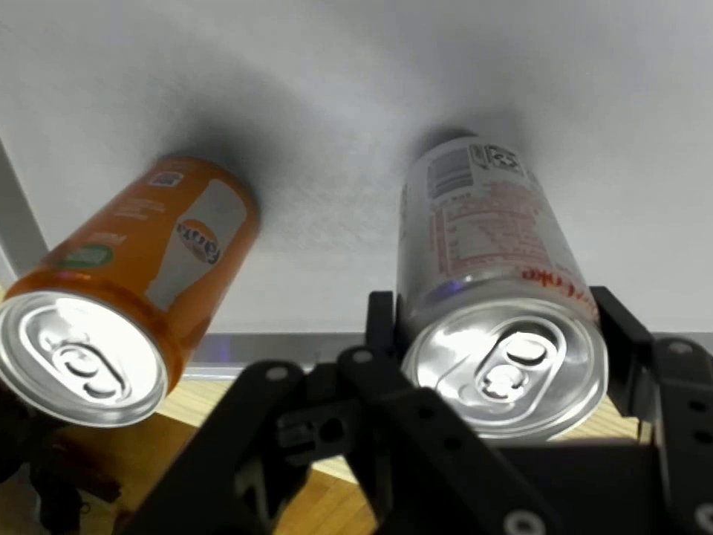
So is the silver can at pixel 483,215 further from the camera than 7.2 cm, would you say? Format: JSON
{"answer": true}
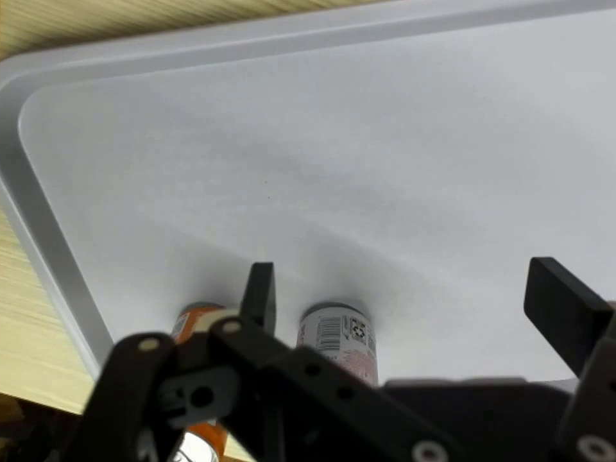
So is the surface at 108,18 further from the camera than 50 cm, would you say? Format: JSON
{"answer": false}
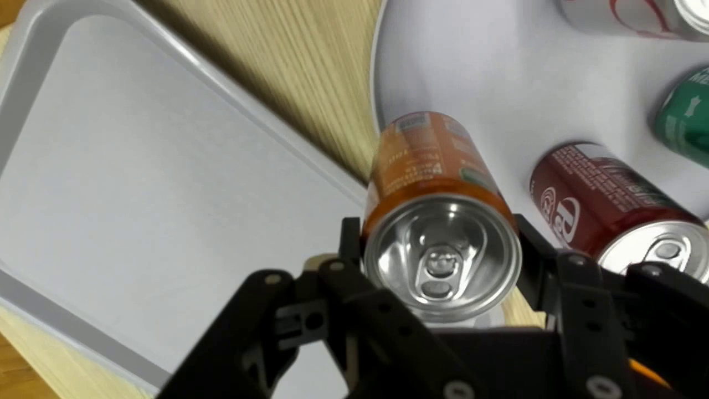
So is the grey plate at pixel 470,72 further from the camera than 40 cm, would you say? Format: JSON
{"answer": false}
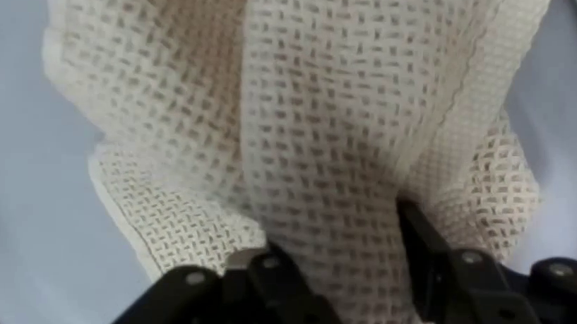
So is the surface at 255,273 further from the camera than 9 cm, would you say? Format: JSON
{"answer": true}
